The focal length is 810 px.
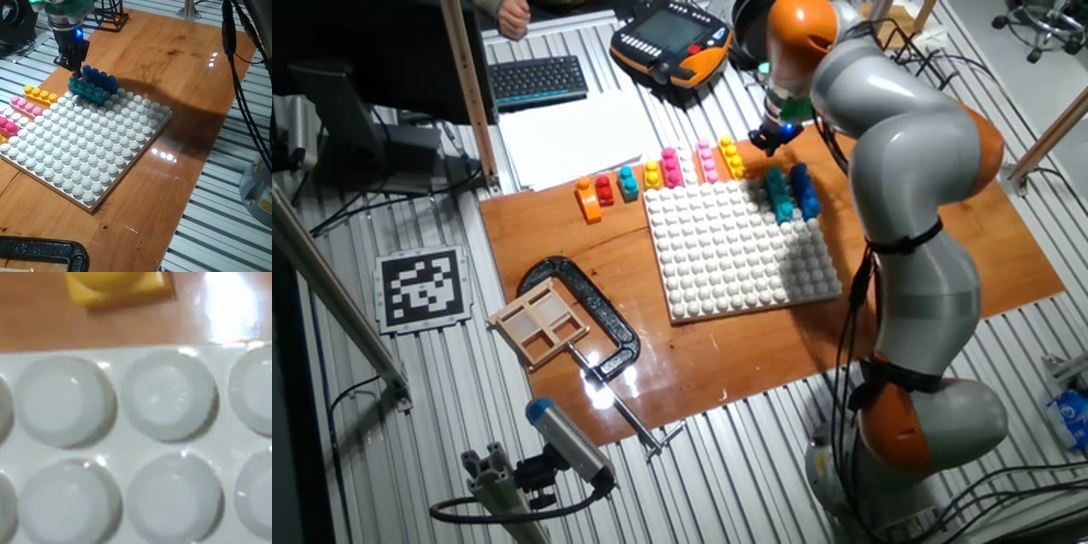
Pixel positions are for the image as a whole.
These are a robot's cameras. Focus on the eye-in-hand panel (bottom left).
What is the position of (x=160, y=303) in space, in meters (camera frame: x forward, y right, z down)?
(0.280, 0.008, -0.036)

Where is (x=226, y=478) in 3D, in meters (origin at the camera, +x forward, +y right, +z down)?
(0.212, 0.023, 0.019)

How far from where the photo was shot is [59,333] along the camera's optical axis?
28.7cm

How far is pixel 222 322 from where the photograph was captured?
0.28 metres

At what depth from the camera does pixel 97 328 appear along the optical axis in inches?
11.20

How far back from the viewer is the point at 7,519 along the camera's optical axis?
0.731 feet

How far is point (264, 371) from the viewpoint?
19.6cm

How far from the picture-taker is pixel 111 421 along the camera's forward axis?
0.22 m

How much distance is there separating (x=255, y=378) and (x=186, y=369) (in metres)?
0.02

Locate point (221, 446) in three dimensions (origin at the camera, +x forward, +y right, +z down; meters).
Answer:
(0.211, 0.022, 0.010)

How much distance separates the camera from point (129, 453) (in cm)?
21.8

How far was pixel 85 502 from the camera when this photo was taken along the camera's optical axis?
8.38 inches

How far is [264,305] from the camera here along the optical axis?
273 mm

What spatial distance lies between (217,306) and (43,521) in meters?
0.10
